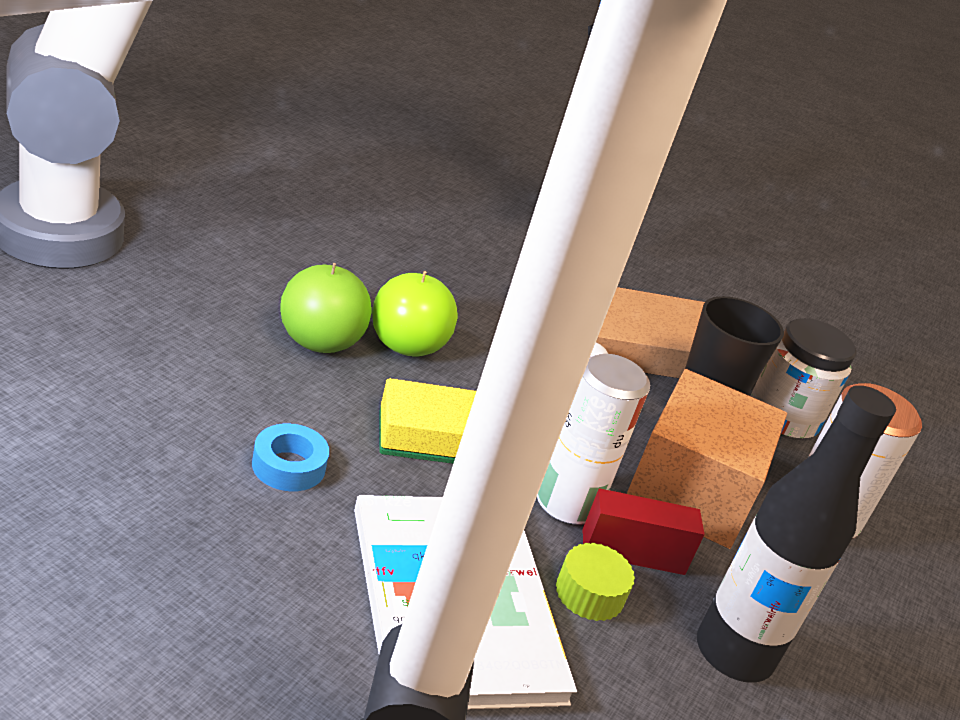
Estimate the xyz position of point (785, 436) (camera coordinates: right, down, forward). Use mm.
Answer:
(284, 71, 1042)

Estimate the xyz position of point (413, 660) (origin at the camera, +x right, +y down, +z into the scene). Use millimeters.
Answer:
(-33, 150, 560)

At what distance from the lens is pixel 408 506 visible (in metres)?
0.83

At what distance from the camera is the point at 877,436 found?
0.68m

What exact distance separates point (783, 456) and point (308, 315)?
1.461 feet

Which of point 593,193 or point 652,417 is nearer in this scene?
point 593,193

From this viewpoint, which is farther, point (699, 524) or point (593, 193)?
point (699, 524)

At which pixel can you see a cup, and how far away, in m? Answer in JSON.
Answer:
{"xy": [729, 351], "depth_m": 0.953}

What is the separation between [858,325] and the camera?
1.26 metres

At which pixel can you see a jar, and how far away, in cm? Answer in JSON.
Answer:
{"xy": [806, 375], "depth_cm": 100.0}

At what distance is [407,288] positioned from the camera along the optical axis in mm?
972

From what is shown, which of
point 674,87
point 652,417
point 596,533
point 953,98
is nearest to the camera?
point 674,87

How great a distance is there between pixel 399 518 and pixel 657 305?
16.64 inches

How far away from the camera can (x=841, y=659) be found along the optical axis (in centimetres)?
82.5

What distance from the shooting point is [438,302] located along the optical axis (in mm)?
973

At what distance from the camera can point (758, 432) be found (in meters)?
0.91

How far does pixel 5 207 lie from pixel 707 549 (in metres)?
0.67

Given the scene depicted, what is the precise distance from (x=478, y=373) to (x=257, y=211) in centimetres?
31.6

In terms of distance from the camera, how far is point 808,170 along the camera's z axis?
63.47 inches
